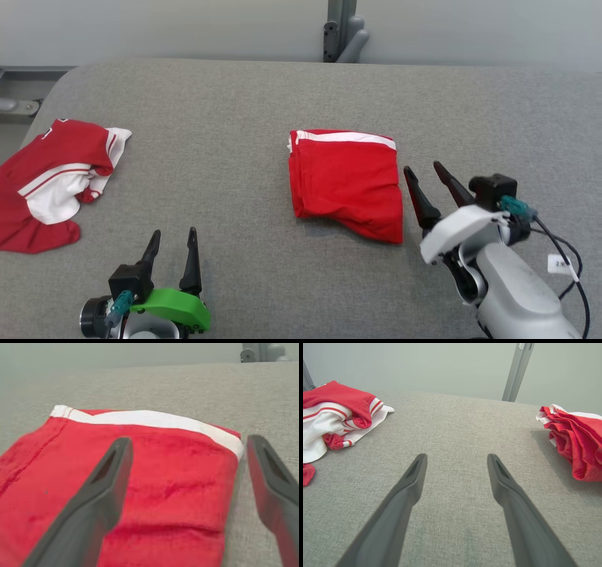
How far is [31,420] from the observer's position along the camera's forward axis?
393 millimetres

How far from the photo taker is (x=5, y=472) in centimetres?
21.3

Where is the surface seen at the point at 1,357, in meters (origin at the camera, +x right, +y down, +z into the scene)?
(-0.517, -0.346, 1.036)

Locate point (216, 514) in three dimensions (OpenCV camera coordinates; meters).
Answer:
(0.040, 0.035, 0.173)

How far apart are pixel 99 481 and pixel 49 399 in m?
0.373

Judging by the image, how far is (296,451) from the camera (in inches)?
8.55

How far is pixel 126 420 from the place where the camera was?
0.755ft

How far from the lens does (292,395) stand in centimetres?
27.1

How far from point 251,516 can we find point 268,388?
0.159 m

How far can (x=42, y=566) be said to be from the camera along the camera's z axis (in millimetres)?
66

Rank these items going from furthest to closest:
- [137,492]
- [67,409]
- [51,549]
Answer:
[67,409], [137,492], [51,549]

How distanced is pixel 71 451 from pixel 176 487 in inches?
3.35

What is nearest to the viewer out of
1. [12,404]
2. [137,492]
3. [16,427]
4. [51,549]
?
[51,549]

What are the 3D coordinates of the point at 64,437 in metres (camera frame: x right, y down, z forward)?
(-0.065, -0.014, 0.233)

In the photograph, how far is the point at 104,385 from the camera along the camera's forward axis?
41.7cm

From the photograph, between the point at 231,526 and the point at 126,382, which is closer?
the point at 231,526

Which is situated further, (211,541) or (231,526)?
(231,526)

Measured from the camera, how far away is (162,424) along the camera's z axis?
0.708 ft

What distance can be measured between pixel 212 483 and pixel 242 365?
24.1cm

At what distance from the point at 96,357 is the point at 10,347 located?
0.340 m

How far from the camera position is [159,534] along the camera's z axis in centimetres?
17.1

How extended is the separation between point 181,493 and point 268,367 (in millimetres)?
235

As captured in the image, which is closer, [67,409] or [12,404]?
[67,409]
